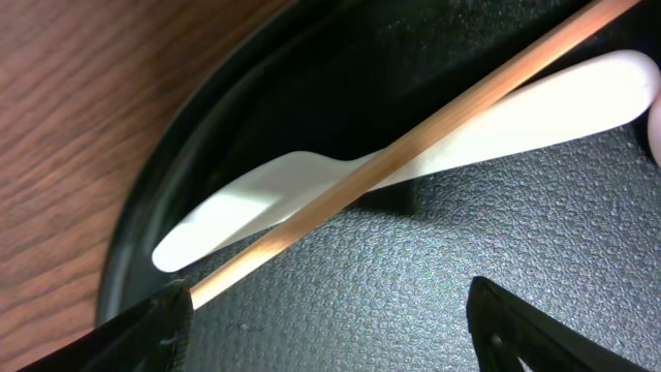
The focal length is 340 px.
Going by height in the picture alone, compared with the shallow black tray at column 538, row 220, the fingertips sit lower.
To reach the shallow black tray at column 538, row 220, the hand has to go right.
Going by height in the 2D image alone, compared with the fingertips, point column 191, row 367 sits lower.
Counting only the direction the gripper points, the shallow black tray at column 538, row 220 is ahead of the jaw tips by 0.031 meters.
